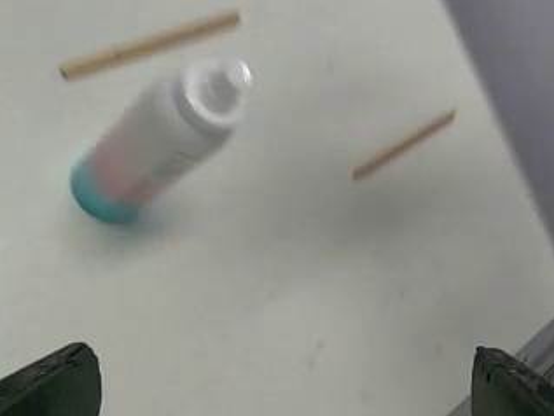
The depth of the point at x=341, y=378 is forty-nine centimetres.
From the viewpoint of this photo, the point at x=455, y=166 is sixty-four centimetres away.
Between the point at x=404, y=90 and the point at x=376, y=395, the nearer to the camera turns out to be the point at x=376, y=395.
